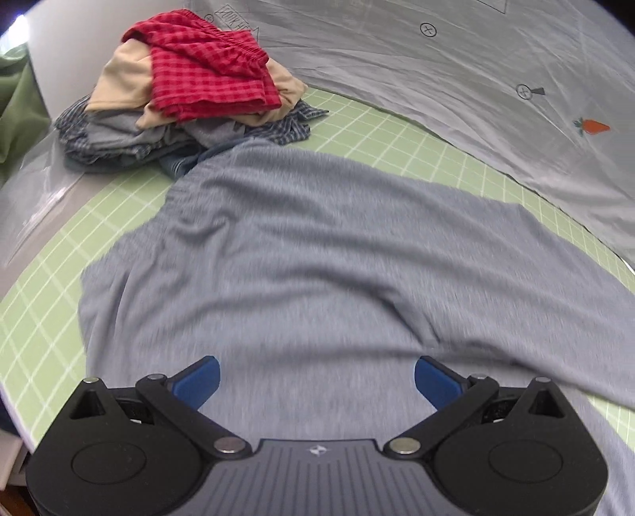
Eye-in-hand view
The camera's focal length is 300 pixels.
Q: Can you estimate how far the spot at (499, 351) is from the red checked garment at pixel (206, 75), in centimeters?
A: About 42.9 cm, straight-line.
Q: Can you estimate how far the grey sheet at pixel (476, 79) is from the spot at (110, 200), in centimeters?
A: About 60.3 cm, straight-line.
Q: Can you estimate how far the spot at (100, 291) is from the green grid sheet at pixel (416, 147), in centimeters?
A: About 46.6 cm, straight-line.
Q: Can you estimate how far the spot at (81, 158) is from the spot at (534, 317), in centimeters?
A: About 64.4 cm, straight-line.
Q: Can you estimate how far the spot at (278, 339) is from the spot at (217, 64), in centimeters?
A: About 32.3 cm, straight-line.
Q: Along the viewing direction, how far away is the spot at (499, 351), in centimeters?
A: Around 21.6 cm.
